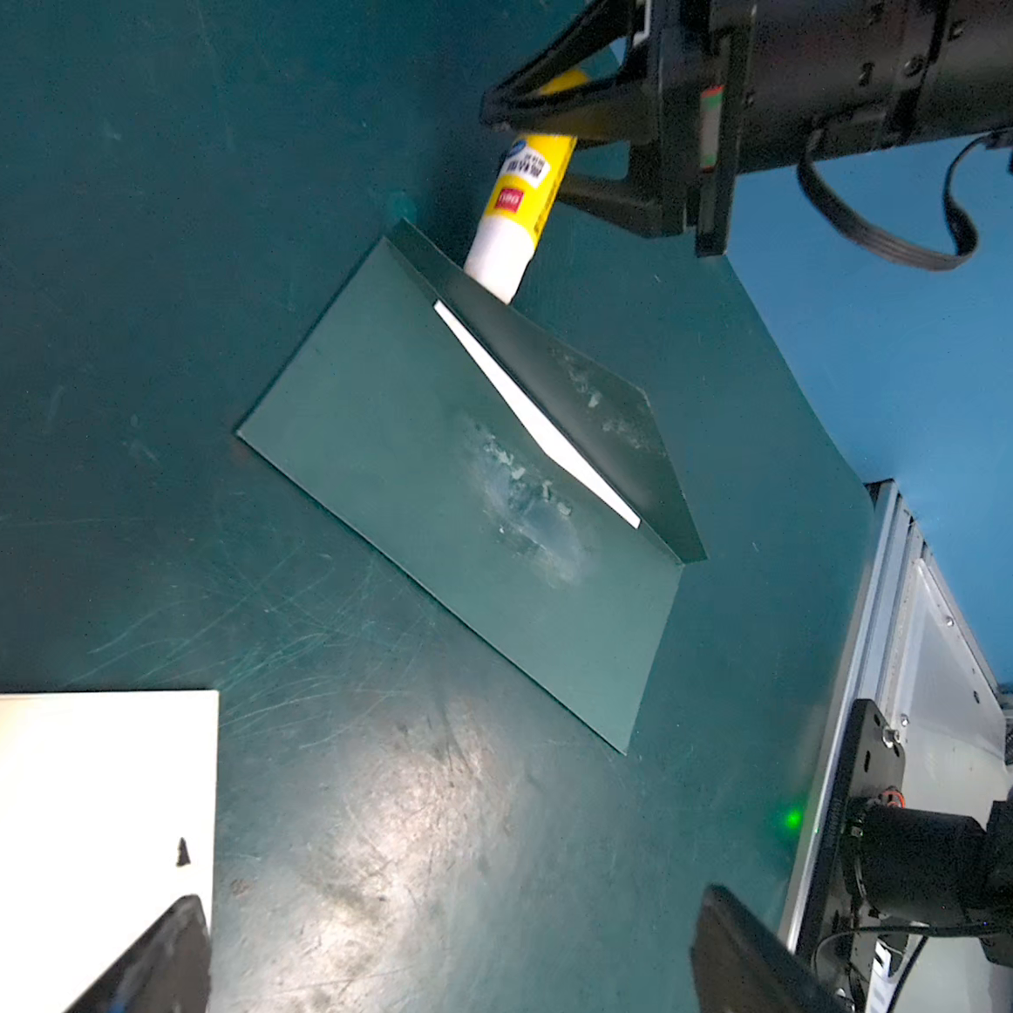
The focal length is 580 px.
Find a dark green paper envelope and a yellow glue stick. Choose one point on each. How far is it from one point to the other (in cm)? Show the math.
Dark green paper envelope: at (384, 423), depth: about 23.3 cm
Yellow glue stick: at (535, 165), depth: about 23.8 cm
Gap across the image: about 11.7 cm
Depth gap = 23.8 - 23.3 = 0.5 cm
Total distance = sqrt(gap across the image^2 + depth gap^2) = sqrt(11.7^2 + 0.5^2) = 11.7 cm
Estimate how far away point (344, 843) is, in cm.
20.1
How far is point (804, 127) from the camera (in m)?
0.20
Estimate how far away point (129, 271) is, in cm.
18.6
